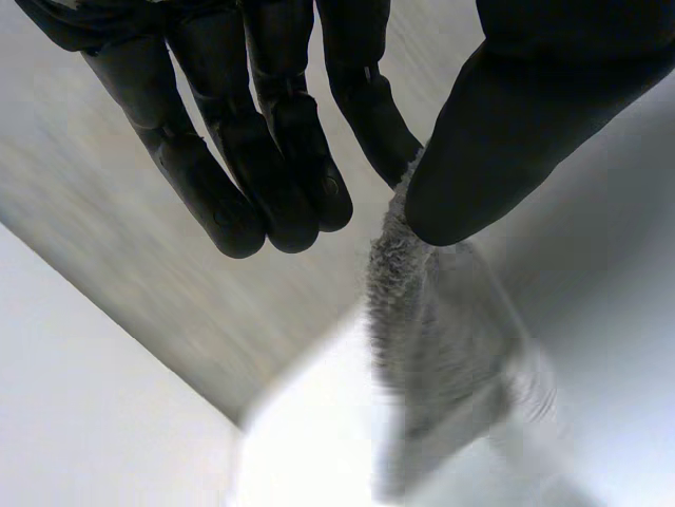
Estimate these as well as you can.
Input: the depth at point (x=77, y=209) in inches? Just the number.
Output: 21.9
Input: Work out how far point (x=310, y=414) is from the camera's viewpoint. In inches, please. Just the number.
Output: 20.5
Input: How far does the camera sit from point (x=73, y=66) in inches? Just the number.
Output: 20.0
